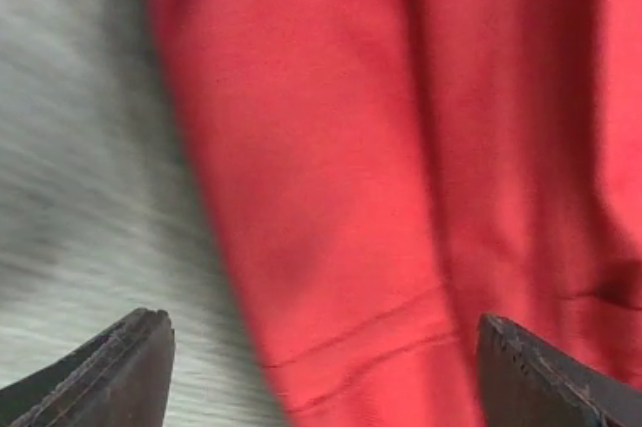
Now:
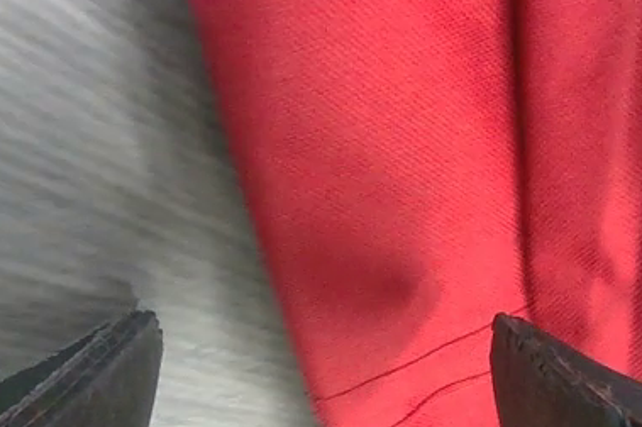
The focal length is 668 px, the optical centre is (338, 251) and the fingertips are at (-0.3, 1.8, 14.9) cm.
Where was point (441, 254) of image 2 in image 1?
[371, 240]
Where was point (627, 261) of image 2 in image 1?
[520, 242]
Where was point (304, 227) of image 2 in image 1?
[251, 220]
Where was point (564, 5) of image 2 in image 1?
[452, 34]
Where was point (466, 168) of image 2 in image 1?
[386, 170]
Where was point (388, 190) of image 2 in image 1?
[324, 188]
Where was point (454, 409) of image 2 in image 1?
[391, 376]
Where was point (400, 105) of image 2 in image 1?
[329, 118]
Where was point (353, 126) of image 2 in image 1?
[291, 136]
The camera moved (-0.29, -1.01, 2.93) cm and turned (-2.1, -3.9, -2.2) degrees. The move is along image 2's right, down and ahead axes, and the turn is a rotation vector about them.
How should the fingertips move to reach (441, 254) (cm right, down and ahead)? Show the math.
In image 1: (371, 240)
Lens distortion: small
Without the rotation = (371, 240) rotated by (2.1, 3.9, 2.2) degrees = (418, 218)
Disparity in y = 218 - 254 = -36 px
Pixels from centre = 218 - 251 = -33 px
Depth = (focal length × move down - pixels from centre × move ahead) / disparity = (668 × (-1.01) - (-33) × 2.93) / (-36) = (-674.68 - (-96.69)) / (-36) = -577.99 / (-36) = 16.1 cm
Right of the camera = (x - centre x) × depth / focal length = (441 - 338) × 16.1 / 668 = 2.5 cm
Down from the camera = (y - centre y) × depth / focal length = (254 - 251) × 16.1 / 668 = 0.1 cm
From the fingertips = (right, down, depth) - fingertips = (2.5, 0.1, 16.1) - (-0.3, 1.8, 14.9) = (2.8, -1.7, 1.2) cm
Would the fingertips close on that exact spot? no
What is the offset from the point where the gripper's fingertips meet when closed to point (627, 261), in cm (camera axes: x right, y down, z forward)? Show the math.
In image 1: (520, 242)
Lens distortion: small
Without the rotation = (520, 242) rotated by (2.1, 3.9, 2.2) degrees = (571, 225)
Disparity in x = 571 - 627 = -56 px
Pixels from centre = 571 - 338 = 233 px
Depth = (focal length × move right - pixels from centre × move ahead) / disparity = (668 × (-0.29) - 233 × 2.93) / (-56) = (-193.72 - 682.69) / (-56) = -876.41 / (-56) = 15.7 cm
Right of the camera = (x - centre x) × depth / focal length = (627 - 338) × 15.7 / 668 = 6.8 cm
Down from the camera = (y - centre y) × depth / focal length = (261 - 251) × 15.7 / 668 = 0.2 cm
From the fingertips = (right, down, depth) - fingertips = (6.8, 0.2, 15.7) - (-0.3, 1.8, 14.9) = (7.1, -1.6, 0.8) cm
Would the fingertips close on that exact spot? no
